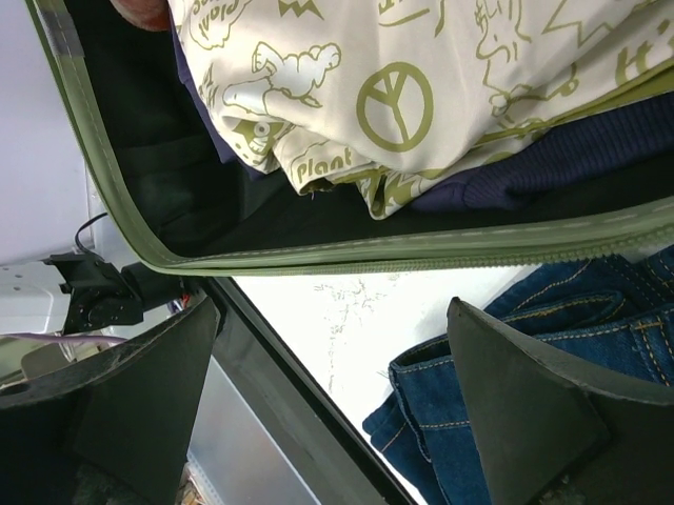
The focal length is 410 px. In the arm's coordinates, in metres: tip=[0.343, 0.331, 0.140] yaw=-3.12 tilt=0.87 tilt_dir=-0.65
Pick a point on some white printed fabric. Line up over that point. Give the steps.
White printed fabric: at (390, 97)
Spot straight below the gripper: (483, 228)
Gap right in the picture ≈ -0.002 m
Gap up in the picture ≈ 0.071 m
Picture right, in the arm's axes = (cos(yaw), sin(yaw)) = (cos(-3.12), sin(-3.12)) = (-1.000, -0.022)
Picture up, in the arm's axes = (-sin(yaw), cos(yaw)) = (0.022, -1.000)
Move = gap right · picture right + gap up · picture up = -0.002 · (-1.000, -0.022) + 0.071 · (0.022, -1.000) = (0.004, -0.071) m
New position = tip + move = (0.343, 0.331) + (0.004, -0.071) = (0.347, 0.260) m
Length of the move = √(0.004² + (-0.071)²) = 0.071 m
Already lined up (within 0.02 m)? 0.071 ≥ 0.02, so no
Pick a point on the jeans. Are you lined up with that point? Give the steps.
Jeans: at (605, 310)
Spot straight below the gripper: (483, 228)
Gap right in the picture ≈ 0.072 m
Gap up in the picture ≈ -0.016 m
Picture right, in the arm's axes = (cos(yaw), sin(yaw)) = (cos(-3.12), sin(-3.12)) = (-1.000, -0.022)
Picture up, in the arm's axes = (-sin(yaw), cos(yaw)) = (0.022, -1.000)
Move = gap right · picture right + gap up · picture up = 0.072 · (-1.000, -0.022) + (-0.016) · (0.022, -1.000) = (-0.072, 0.014) m
New position = tip + move = (0.343, 0.331) + (-0.072, 0.014) = (0.271, 0.345) m
Length of the move = √((-0.072)² + 0.014²) = 0.073 m
Lined up (within 0.02 m)? 0.073 ≥ 0.02, so no
